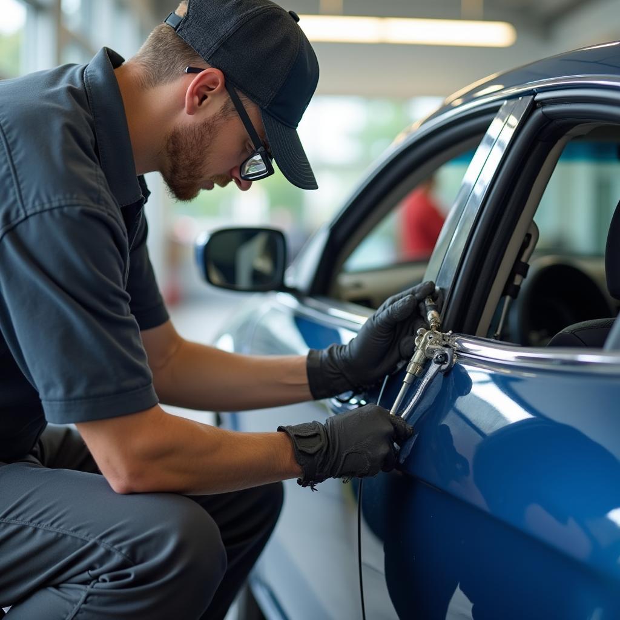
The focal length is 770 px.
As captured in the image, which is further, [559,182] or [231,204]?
[231,204]

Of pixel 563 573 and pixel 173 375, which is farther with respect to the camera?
pixel 173 375

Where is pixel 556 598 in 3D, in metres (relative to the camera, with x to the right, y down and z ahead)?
(0.28, 0.33, 0.88)

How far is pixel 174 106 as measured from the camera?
1.44 m

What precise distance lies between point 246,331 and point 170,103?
91 centimetres

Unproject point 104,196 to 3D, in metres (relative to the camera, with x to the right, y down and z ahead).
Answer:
(-0.32, -0.18, 1.20)

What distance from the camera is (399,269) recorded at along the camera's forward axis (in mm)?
2459

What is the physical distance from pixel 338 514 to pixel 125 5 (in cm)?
900

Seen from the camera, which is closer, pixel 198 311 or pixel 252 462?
pixel 252 462

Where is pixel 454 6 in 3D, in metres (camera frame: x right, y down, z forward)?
(2.00, -4.21, 10.61)

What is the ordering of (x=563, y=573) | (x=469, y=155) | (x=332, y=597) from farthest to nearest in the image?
(x=469, y=155), (x=332, y=597), (x=563, y=573)

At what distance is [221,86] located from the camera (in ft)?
4.67

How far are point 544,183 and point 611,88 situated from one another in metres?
0.27

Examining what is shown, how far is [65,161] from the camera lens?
1.17 meters

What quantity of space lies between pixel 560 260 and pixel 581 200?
965 centimetres

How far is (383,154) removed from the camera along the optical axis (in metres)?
1.82

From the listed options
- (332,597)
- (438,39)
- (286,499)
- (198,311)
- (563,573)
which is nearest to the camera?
(563,573)

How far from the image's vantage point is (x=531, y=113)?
49.4 inches

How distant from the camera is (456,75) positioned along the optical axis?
11.8m

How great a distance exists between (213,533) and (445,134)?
0.90 meters

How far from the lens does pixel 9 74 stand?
531cm

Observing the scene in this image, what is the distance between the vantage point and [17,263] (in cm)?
112

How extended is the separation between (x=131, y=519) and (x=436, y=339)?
22.2 inches
